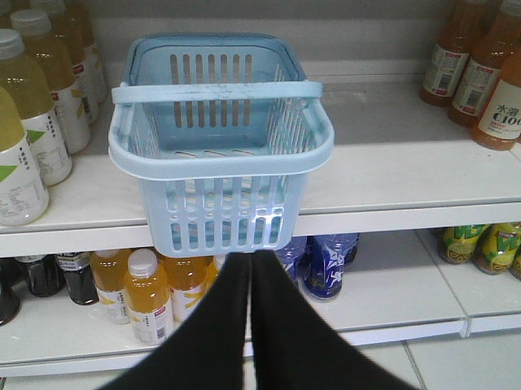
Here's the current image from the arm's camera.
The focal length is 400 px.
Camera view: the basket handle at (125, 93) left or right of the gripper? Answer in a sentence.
Measured against the claw, the basket handle at (125, 93) lies left.
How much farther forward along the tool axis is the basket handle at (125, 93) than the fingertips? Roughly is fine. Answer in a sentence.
In the pointing direction, the distance still to close between the jaws and the basket handle at (125, 93) is 21 centimetres.
